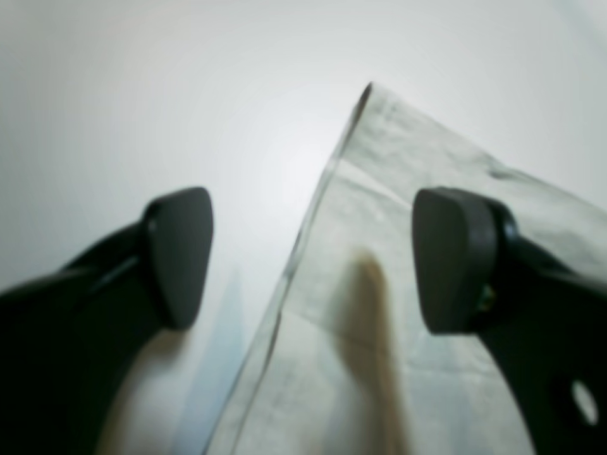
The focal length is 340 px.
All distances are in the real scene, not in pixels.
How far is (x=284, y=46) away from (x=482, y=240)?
0.145 meters

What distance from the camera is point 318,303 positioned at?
14.7cm

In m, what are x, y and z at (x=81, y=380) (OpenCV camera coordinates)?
(-0.040, 0.028, 0.063)

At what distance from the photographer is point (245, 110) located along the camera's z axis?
0.529 feet

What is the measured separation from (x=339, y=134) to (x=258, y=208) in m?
0.053

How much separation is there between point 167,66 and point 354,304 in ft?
0.453

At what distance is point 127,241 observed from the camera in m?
0.074

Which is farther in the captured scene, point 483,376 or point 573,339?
point 483,376

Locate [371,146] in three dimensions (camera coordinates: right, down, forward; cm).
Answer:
(3.3, -3.9, 16.5)

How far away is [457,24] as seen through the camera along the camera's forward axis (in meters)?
0.186

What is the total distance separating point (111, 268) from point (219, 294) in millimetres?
77

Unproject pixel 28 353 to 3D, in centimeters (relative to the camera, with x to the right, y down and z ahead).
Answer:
(-4.2, 1.9, 5.4)

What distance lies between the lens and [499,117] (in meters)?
0.177

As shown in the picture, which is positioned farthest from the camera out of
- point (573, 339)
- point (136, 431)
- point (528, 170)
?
point (528, 170)

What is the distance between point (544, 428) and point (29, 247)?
0.174 meters

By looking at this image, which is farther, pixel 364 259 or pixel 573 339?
pixel 364 259

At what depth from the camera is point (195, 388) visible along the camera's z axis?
13.4 centimetres

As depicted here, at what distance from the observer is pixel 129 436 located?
0.127 metres

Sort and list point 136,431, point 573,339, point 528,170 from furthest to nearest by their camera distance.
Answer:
point 528,170
point 136,431
point 573,339

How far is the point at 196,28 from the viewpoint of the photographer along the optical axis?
167 mm

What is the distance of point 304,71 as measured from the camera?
0.554 feet

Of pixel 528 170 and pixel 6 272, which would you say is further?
pixel 528 170

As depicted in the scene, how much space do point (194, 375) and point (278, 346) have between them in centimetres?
3.4
